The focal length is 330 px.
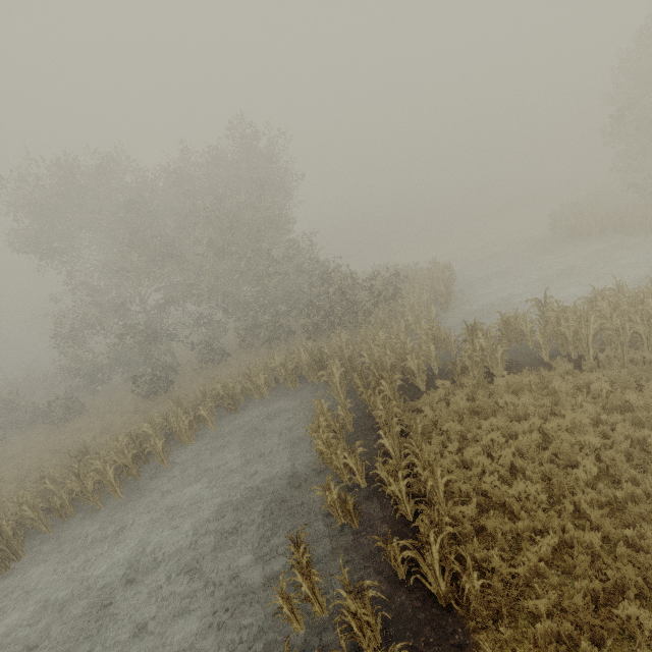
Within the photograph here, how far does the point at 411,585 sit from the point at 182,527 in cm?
729

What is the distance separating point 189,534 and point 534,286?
21.2 metres

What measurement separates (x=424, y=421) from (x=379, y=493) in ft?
8.77

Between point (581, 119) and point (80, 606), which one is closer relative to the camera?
point (80, 606)

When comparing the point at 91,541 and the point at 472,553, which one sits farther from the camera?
the point at 91,541

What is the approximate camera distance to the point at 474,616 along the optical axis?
17.0ft

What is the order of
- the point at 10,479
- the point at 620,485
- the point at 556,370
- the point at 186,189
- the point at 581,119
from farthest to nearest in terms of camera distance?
the point at 581,119 → the point at 186,189 → the point at 10,479 → the point at 556,370 → the point at 620,485

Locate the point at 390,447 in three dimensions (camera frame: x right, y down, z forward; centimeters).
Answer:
(177, 332, 890)

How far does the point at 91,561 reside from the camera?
1006cm

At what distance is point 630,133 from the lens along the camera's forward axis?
68.3 feet

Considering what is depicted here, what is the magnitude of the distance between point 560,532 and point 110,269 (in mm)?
32149

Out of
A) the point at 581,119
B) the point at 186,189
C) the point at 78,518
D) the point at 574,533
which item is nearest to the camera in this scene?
the point at 574,533

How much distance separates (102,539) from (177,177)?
2186 cm

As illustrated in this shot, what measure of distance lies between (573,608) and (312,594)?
440 centimetres

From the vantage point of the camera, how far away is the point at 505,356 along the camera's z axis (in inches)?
491

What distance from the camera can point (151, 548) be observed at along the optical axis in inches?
384

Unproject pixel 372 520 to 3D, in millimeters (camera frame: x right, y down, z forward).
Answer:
(1151, 4818, 8094)

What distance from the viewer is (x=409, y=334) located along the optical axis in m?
18.9

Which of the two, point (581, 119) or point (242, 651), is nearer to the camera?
point (242, 651)

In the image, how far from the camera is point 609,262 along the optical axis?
19406 millimetres

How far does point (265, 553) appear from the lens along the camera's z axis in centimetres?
826

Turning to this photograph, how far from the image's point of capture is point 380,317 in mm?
18484
